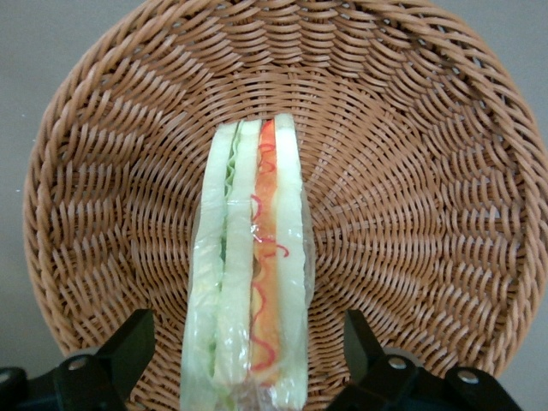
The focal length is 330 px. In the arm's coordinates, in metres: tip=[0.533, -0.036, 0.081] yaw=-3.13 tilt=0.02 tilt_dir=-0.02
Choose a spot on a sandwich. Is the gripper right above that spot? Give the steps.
Sandwich: pixel (253, 283)
Spot straight below the gripper: (251, 316)
Offset right in the image ~ 0.003 m
Offset up in the image ~ 0.027 m
Image right, in the arm's axes = (cos(yaw), sin(yaw)) = (cos(-3.13), sin(-3.13)) = (-1.000, -0.012)
Image up, in the arm's axes = (-sin(yaw), cos(yaw)) = (0.012, -1.000)
Move = offset right * image right + offset up * image up = 0.003 * (-1.000, -0.012) + 0.027 * (0.012, -1.000) = (-0.003, -0.027) m
Goal = tip + move = (0.533, -0.036) + (-0.003, -0.027) = (0.530, -0.063) m
Distance to move = sqrt((-0.003)**2 + (-0.027)**2) = 0.027 m
Lined up (within 0.02 m)? 0.027 >= 0.02, so no
